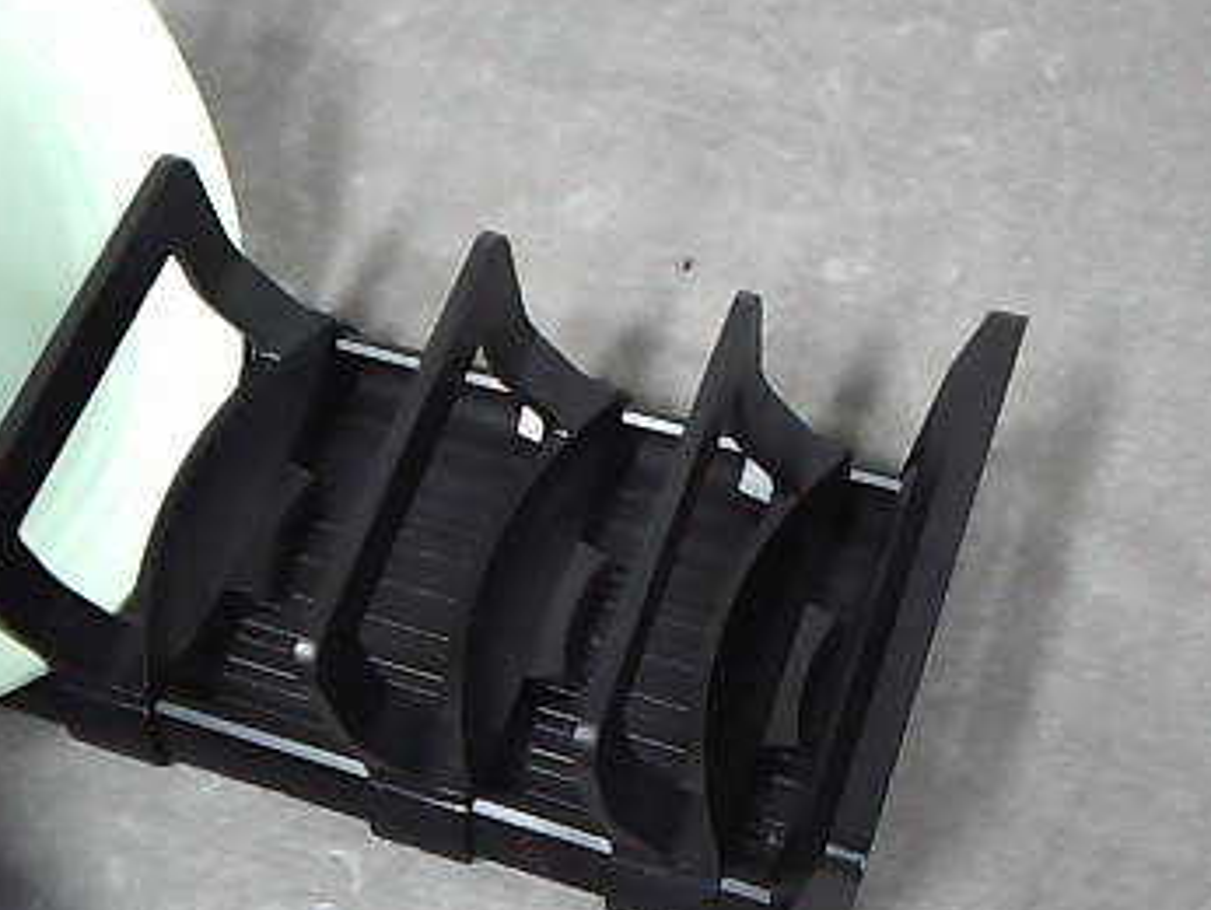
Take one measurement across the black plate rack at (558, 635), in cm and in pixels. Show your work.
Physical span ≈ 18.2 cm
Opposite edges: (25, 387), (926, 650)
Span in the image = √((926 - 25)² + (650 - 387)²) = 939 px
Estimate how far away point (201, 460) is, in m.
0.346
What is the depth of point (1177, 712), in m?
0.352
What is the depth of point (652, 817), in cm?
31.6
